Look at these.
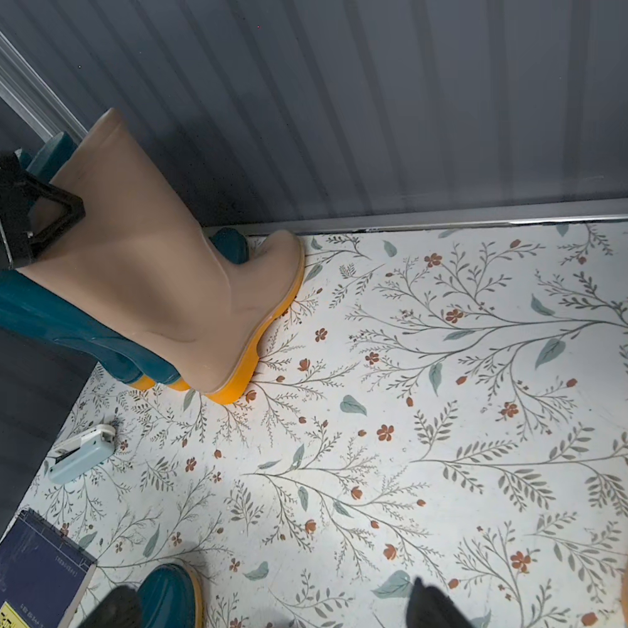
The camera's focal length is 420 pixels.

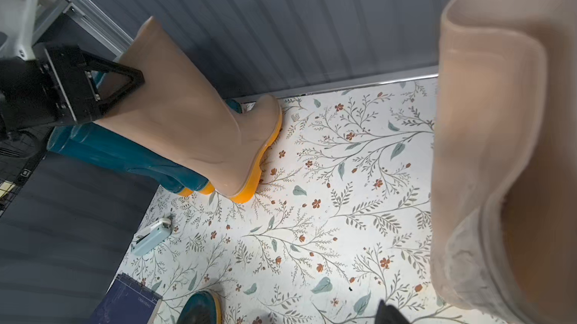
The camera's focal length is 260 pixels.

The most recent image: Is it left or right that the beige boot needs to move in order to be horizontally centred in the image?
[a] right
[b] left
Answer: [b] left
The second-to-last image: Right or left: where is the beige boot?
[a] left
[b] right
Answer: [a] left
